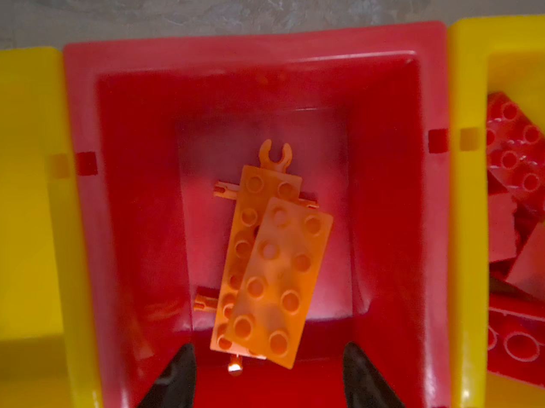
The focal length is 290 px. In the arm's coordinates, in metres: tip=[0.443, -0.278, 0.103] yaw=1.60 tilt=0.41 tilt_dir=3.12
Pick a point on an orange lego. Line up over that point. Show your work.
Orange lego: at (282, 276)
Spot straight below the gripper: (264, 299)
Offset right in the image ≈ 0.009 m
Offset up in the image ≈ 0.011 m
Image right, in the arm's axes = (cos(yaw), sin(yaw)) = (cos(1.60), sin(1.60)) = (-0.029, 1.000)
Image up, in the arm's axes = (-sin(yaw), cos(yaw)) = (-1.000, -0.029)
Move = offset right × image right + offset up × image up = 0.009 × (-0.029, 1.000) + 0.011 × (-1.000, -0.029) = (-0.011, 0.009) m
Goal = tip + move = (0.443, -0.278) + (-0.011, 0.009) = (0.432, -0.269) m
Length of the move = √((-0.011)² + 0.009²) = 0.014 m
Lined up to begin with (within 0.02 m)? 0.014 < 0.02, so yes
